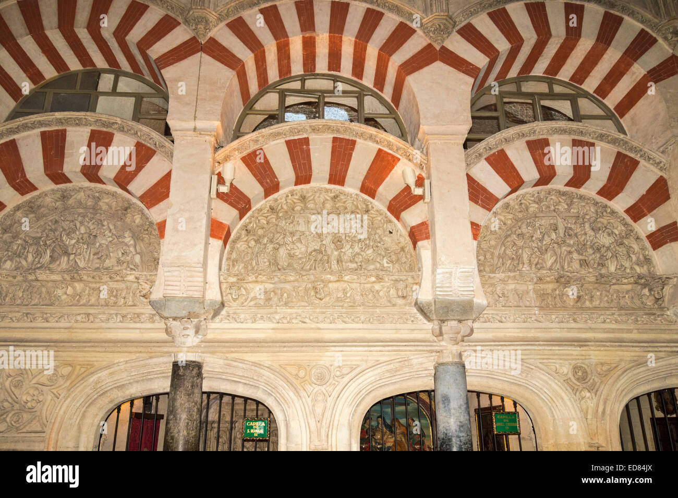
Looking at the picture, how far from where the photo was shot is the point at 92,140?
5.74 metres

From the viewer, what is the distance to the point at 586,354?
5.74 meters

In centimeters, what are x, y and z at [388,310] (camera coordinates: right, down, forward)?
(53, 67, 574)

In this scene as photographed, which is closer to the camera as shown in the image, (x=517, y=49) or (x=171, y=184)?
(x=171, y=184)

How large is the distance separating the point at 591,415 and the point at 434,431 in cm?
168

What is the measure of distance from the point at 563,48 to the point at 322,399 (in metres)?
4.96

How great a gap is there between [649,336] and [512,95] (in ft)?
10.7

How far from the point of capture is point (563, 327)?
5.76m

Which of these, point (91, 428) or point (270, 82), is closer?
point (91, 428)

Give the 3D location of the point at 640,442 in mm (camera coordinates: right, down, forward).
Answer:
(5374, 3448, 9484)

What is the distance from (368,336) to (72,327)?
3132 mm

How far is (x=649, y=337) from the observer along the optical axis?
5742 millimetres

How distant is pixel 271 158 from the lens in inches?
228

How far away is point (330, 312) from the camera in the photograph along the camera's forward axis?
571 cm

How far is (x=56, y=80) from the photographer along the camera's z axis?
6.58 meters

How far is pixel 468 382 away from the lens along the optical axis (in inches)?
225

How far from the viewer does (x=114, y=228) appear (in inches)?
234

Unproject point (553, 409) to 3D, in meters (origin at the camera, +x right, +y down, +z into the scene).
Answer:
(2.25, 1.68, 5.58)

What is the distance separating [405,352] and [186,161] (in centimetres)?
300
